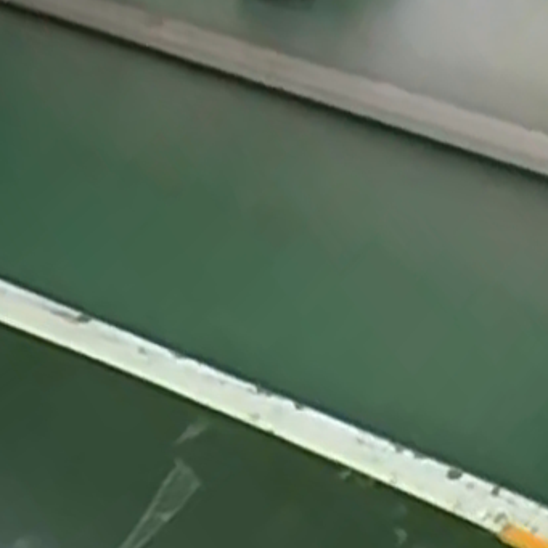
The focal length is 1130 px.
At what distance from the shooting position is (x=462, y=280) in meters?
1.326

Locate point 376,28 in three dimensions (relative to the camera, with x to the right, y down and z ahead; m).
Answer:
(0.105, -0.253, 1.212)

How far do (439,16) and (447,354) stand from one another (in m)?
0.382

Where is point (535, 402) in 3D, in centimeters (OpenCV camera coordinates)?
(30.5, 15.1, 133.5)

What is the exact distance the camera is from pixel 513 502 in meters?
0.616

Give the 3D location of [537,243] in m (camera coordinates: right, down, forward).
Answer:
(0.293, -0.032, 1.294)

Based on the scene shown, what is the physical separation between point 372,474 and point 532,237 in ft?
2.403

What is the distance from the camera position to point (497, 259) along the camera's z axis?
1.308 metres

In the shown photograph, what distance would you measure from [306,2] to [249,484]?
695 millimetres

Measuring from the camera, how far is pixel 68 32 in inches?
40.95

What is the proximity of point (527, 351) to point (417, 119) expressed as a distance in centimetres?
32.1

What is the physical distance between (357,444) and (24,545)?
0.198m

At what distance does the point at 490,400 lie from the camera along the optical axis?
135.1 cm

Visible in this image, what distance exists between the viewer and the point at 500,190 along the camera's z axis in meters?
1.276

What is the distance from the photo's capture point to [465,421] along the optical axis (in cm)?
134.5

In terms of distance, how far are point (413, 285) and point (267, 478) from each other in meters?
0.764

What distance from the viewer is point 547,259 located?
1298mm

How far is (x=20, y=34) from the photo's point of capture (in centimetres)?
104.4
